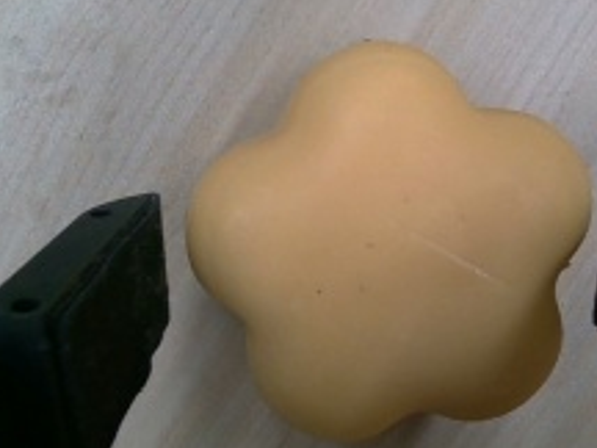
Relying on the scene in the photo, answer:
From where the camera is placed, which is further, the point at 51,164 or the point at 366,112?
the point at 51,164

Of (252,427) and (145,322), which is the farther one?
(252,427)

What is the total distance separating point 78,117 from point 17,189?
0.019 m

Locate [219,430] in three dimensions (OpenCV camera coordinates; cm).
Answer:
(-1.6, 4.3, 12.7)

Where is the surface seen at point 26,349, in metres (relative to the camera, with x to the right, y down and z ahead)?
(-0.029, 0.014, 0.068)

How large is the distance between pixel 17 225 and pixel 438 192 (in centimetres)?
8.7

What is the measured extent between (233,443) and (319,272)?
0.214 ft

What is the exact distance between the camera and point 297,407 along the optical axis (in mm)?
92

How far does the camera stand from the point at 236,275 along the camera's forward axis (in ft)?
0.264

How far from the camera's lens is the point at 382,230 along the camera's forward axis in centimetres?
7.7

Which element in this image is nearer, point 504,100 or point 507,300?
point 507,300

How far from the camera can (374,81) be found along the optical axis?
0.258 ft

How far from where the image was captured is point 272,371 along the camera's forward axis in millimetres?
89

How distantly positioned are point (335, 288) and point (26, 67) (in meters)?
0.080

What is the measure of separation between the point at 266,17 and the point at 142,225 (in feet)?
0.168

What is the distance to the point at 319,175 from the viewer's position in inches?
3.07

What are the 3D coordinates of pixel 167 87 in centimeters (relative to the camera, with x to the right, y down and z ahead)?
(-2.5, -2.7, 11.9)

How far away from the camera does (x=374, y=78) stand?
79 mm

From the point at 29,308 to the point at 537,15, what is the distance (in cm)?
10.4

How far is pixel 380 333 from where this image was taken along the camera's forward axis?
0.086 metres

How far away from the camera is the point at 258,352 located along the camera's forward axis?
8.4 cm
